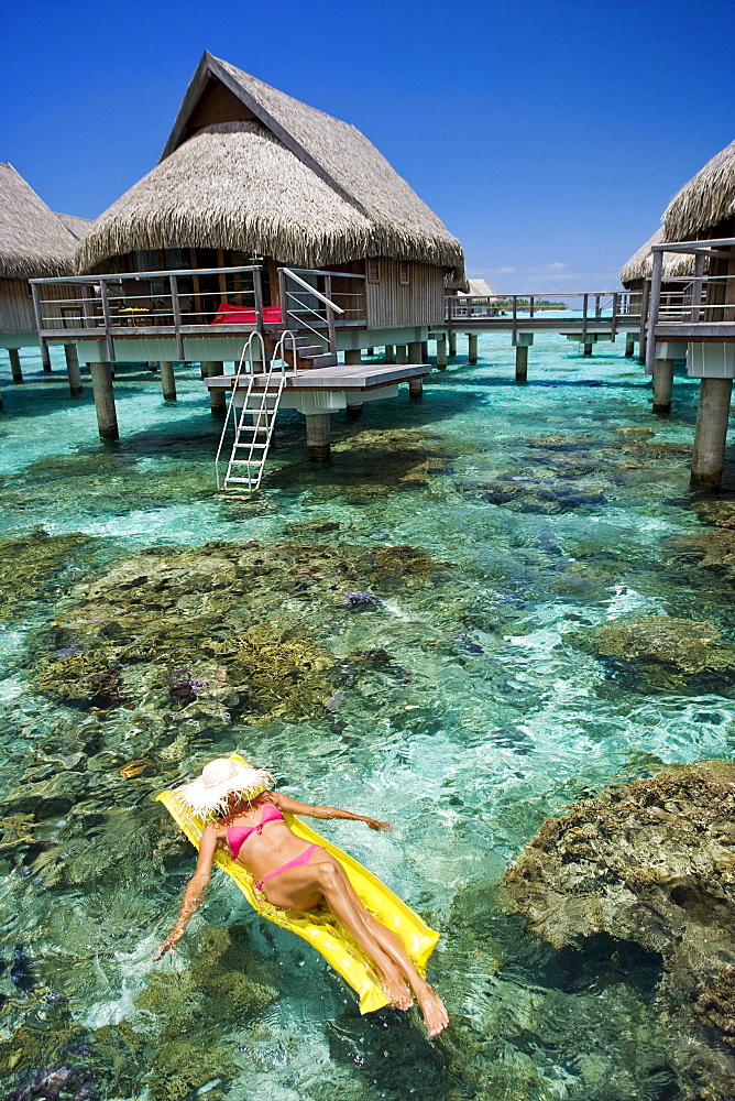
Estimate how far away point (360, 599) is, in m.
7.824
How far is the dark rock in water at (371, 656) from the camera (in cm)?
662.5
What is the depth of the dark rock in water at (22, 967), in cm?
365.8
